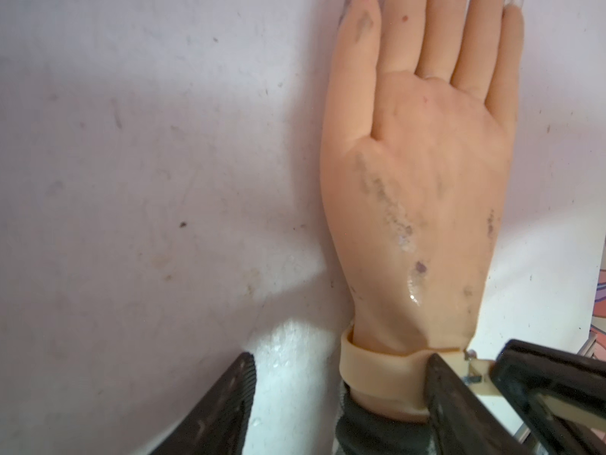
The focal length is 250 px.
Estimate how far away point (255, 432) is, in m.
0.10
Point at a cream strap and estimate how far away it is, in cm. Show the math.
Location: (365, 373)
Edge pixels: (411, 409), (424, 350)
Size in pixels = sqrt((424 - 411)**2 + (409 - 350)**2) = 60 px
Real size ~ 2.2 cm
Distance = focal length * real size / size in pixels = 250 * 2.2 / 60 = 9.2 cm
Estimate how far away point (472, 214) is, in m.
0.10
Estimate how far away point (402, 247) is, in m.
0.09
